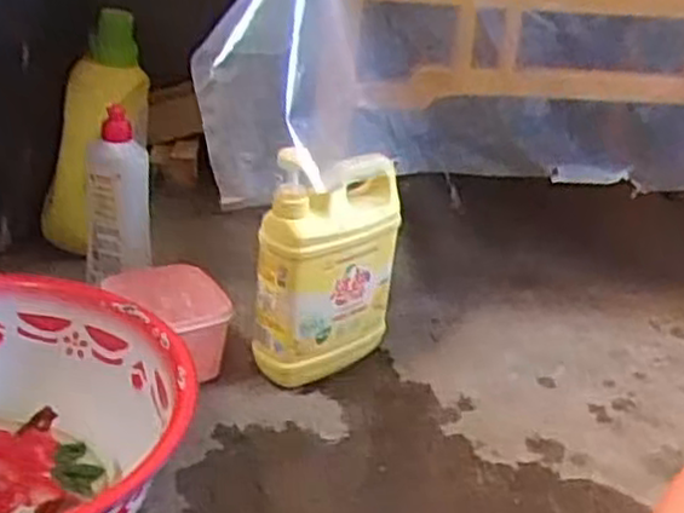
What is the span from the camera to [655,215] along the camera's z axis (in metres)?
1.122

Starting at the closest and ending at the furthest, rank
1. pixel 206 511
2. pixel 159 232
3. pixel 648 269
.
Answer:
pixel 206 511 → pixel 648 269 → pixel 159 232

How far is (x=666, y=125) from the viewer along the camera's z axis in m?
0.891

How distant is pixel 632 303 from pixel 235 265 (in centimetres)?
51.1

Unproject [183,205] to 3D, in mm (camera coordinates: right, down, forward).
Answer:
(-221, -72, 1229)

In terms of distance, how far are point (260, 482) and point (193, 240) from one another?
21.57 inches

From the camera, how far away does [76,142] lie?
0.923 meters

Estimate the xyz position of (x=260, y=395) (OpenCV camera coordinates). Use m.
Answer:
(-0.081, 0.138, 0.880)

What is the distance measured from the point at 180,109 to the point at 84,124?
56.0 centimetres

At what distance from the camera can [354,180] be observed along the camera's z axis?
2.810 ft

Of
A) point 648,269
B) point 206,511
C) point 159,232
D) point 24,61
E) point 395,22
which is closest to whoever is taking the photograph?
point 206,511

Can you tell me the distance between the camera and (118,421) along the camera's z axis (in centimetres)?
76.3

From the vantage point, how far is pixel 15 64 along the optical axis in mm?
1005

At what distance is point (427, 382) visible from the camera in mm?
916

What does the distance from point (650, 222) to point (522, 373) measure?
0.329 m

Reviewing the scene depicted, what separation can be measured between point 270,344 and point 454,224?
43.7cm

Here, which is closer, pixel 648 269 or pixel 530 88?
pixel 530 88

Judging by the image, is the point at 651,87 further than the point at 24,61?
No

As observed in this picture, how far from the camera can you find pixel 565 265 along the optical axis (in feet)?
3.790

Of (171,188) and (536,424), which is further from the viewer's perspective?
(171,188)

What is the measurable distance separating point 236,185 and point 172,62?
2.456 feet

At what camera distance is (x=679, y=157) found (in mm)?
893

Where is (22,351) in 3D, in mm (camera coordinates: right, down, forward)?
(-295, 88, 814)
